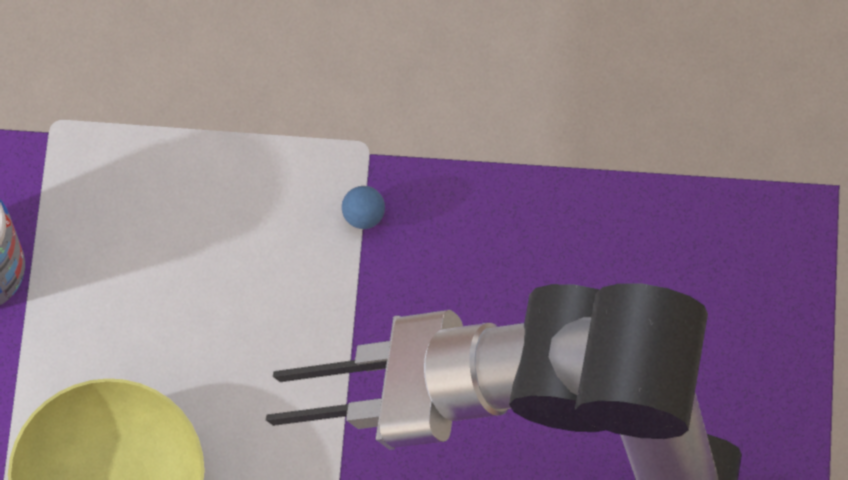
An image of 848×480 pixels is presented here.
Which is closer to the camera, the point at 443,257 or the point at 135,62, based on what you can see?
the point at 443,257

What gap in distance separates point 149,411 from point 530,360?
0.494m

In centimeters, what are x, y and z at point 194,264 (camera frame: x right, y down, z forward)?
(-21.0, 2.2, 295.1)

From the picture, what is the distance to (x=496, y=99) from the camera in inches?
155.86

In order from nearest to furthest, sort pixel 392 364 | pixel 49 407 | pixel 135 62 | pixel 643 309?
pixel 643 309 → pixel 392 364 → pixel 49 407 → pixel 135 62

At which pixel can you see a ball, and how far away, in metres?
(363,207), 2.927 metres

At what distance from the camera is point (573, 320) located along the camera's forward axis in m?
2.505

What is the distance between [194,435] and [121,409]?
83 mm

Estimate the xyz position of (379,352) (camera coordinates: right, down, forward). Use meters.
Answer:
(-0.036, 0.092, 2.636)

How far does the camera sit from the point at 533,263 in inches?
116.12

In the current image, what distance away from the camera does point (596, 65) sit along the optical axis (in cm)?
397.3

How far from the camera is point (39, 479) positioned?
112.74 inches

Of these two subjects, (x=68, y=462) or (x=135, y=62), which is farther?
(x=135, y=62)

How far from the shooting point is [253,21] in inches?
157.37

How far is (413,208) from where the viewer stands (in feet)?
9.740

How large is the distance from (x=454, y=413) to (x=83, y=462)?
1.498ft

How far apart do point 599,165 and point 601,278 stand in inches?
39.12

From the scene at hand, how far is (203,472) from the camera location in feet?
9.275
